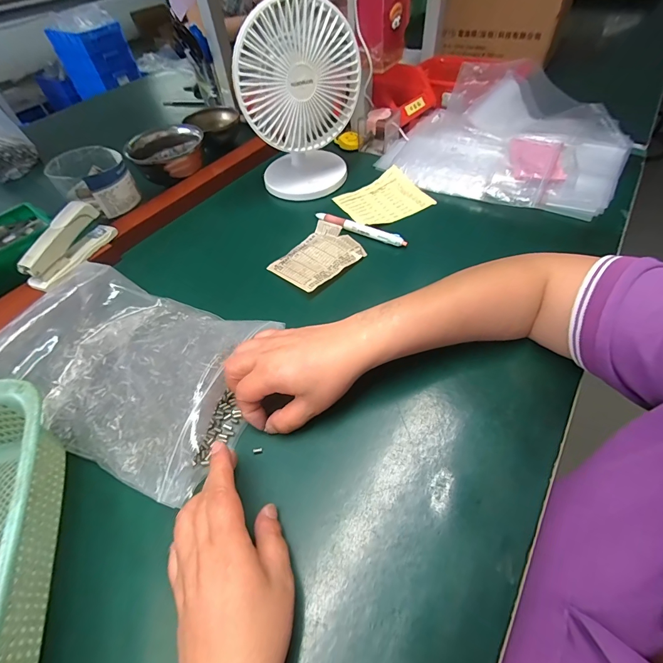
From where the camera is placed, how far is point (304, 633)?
0.234m

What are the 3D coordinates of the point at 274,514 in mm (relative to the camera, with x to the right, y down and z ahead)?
(-43, 138, 264)

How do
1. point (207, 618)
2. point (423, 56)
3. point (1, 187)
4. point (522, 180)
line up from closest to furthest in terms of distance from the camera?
point (207, 618) → point (522, 180) → point (1, 187) → point (423, 56)

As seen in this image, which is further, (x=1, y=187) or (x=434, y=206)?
(x=1, y=187)

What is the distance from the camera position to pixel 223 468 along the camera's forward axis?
0.817 feet

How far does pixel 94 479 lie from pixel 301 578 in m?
0.200

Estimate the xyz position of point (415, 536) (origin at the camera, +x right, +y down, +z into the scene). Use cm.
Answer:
(6.3, 15.3, 26.0)

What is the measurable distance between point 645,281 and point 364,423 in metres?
0.244

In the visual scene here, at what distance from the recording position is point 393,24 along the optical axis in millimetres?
519

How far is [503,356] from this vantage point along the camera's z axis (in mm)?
346

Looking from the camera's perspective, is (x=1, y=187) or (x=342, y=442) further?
(x=1, y=187)

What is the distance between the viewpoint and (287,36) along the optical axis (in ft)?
1.418

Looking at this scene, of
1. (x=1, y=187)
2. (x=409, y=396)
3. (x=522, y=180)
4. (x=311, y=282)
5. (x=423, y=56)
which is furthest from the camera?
(x=423, y=56)

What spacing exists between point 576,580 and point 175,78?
138.9cm

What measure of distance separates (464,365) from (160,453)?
29.5 cm

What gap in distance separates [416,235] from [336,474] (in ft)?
1.108

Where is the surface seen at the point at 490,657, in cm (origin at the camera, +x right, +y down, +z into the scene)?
(9.9, 20.3, 21.7)

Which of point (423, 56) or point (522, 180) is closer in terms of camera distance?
point (522, 180)

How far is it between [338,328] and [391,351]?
0.049 meters

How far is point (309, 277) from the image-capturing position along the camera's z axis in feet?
1.405

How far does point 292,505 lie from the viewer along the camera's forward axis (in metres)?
0.283

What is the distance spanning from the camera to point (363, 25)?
515mm

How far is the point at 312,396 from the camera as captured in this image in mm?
289
